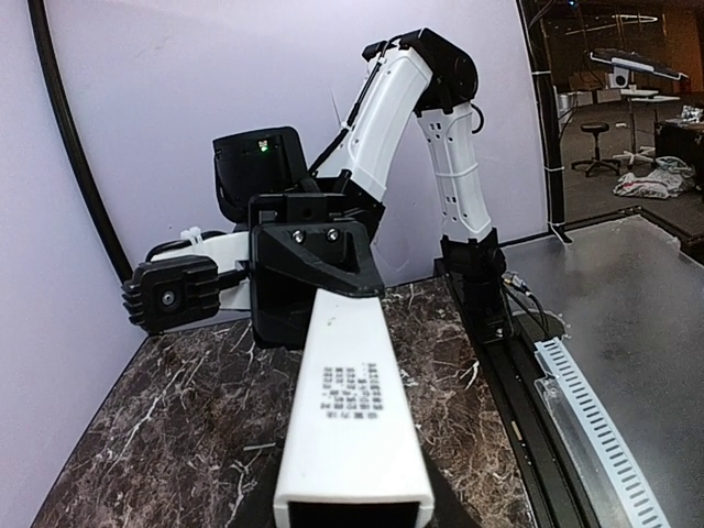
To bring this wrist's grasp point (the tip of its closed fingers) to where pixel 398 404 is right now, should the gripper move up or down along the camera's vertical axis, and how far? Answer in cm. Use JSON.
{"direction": "up", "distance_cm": 2.1}

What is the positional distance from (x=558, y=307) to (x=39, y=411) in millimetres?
922

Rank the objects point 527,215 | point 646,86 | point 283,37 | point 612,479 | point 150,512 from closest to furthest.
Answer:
1. point 612,479
2. point 150,512
3. point 283,37
4. point 527,215
5. point 646,86

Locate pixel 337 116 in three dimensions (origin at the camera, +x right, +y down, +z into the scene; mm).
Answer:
(-11, -288, 690)

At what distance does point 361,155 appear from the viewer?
0.345 metres

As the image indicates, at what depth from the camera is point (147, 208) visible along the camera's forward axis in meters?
0.787

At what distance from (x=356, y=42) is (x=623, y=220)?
0.720m

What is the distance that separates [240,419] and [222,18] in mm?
726

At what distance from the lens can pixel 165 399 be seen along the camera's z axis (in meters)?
0.603

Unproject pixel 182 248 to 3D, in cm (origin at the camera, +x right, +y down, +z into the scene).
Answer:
(-9.4, -1.0, 20.8)

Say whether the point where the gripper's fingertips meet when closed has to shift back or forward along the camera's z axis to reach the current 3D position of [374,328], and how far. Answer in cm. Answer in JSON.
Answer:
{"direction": "forward", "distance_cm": 3.7}

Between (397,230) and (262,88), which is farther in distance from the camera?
(397,230)

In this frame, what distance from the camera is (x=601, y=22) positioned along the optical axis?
2.647m

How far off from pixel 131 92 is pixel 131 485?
75.2 centimetres

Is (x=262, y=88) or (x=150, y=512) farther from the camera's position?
(x=262, y=88)

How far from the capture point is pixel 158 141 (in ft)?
2.359

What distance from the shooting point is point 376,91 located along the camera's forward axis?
36.2 cm

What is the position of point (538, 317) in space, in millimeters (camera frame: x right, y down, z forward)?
(312, 83, 543)

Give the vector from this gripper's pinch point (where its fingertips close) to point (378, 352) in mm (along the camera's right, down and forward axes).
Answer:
(8, -28, 18)

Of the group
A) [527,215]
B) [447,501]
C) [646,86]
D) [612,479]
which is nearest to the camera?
[447,501]

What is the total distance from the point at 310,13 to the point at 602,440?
807 millimetres

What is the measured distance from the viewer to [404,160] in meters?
0.728

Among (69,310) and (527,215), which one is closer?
(69,310)

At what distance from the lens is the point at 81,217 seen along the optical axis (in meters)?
0.731

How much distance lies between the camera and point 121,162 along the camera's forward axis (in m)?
0.739

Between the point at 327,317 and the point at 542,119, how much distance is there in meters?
0.737

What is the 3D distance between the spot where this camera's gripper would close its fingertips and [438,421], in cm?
38.7
